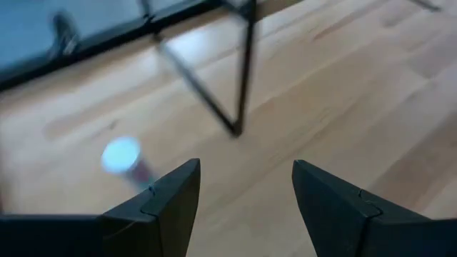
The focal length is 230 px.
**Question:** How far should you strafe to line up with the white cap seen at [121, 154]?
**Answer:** Left: 88 mm.

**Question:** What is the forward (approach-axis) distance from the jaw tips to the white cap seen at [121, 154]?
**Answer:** 53 mm.

